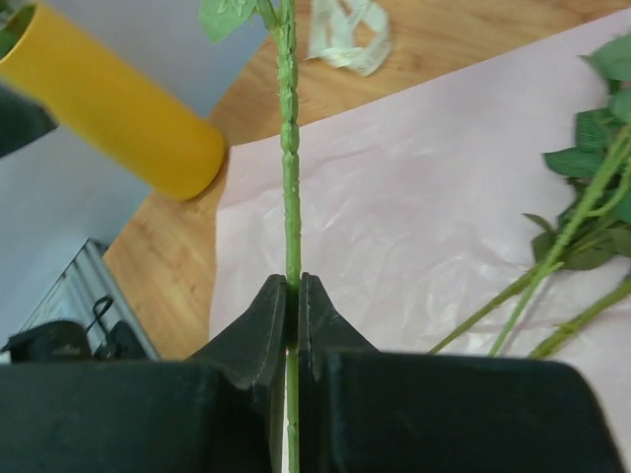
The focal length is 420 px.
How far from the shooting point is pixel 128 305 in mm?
576

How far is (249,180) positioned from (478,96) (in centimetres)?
26.7

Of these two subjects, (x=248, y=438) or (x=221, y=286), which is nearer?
(x=248, y=438)

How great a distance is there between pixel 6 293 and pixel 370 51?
0.658m

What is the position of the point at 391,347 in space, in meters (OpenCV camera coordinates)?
(0.065, 0.096, 0.369)

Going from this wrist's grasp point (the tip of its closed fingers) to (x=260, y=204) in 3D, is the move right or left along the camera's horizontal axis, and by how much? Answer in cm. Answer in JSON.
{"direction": "left", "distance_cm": 5.0}

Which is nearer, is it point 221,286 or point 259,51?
point 221,286

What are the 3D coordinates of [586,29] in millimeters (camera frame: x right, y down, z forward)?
(248, -191, 398)

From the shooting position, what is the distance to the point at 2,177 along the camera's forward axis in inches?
22.41

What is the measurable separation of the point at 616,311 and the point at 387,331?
0.545ft

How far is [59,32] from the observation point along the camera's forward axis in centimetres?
40.3

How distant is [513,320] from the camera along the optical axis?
0.322 metres

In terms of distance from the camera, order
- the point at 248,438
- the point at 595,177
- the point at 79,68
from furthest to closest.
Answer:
the point at 79,68 → the point at 595,177 → the point at 248,438

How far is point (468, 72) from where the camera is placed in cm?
44.4

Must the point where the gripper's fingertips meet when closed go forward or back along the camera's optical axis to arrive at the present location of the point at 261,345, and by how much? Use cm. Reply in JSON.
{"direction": "back", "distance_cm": 6.5}

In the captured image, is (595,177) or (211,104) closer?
(595,177)

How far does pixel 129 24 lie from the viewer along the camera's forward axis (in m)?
0.574

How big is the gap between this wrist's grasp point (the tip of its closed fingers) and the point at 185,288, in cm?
41.5

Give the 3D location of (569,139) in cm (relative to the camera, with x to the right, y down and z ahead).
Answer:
(21.4, -8.2, 36.6)

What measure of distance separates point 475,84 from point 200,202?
0.371 meters

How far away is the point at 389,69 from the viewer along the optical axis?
50.2 cm

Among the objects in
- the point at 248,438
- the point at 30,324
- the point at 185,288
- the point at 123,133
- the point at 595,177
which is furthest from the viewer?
the point at 30,324

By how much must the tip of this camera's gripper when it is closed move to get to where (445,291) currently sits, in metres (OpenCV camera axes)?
(0.124, 0.029, 0.218)

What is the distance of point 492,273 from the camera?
35.4 cm

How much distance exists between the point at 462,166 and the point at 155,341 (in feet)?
1.352

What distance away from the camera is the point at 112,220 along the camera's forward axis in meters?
0.708

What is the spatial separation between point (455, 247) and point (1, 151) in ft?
1.101
